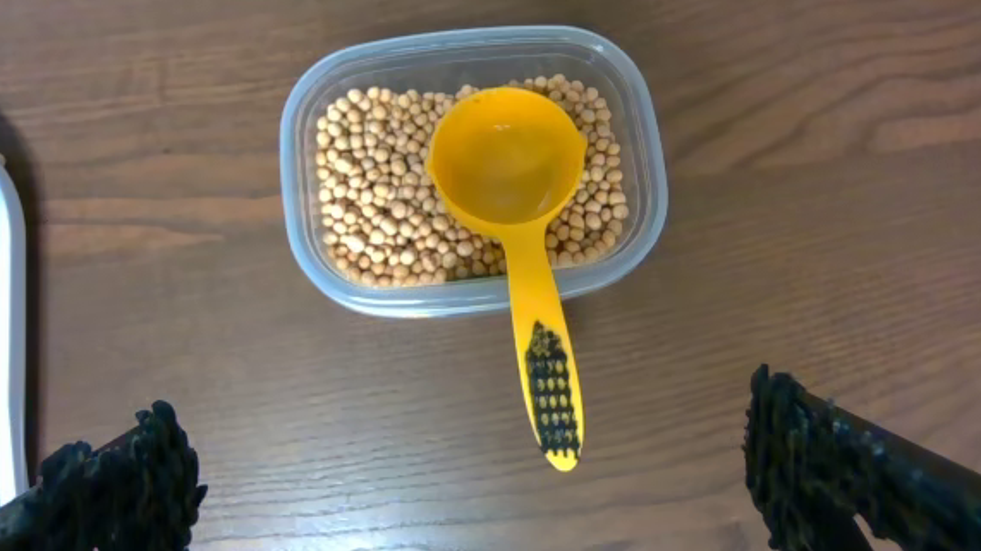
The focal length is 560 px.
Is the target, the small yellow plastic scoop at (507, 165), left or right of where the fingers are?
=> right
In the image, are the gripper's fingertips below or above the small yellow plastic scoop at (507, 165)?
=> below
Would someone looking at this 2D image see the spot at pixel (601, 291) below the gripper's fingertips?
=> no
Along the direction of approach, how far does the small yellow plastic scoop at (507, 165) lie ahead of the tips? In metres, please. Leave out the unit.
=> 0.172
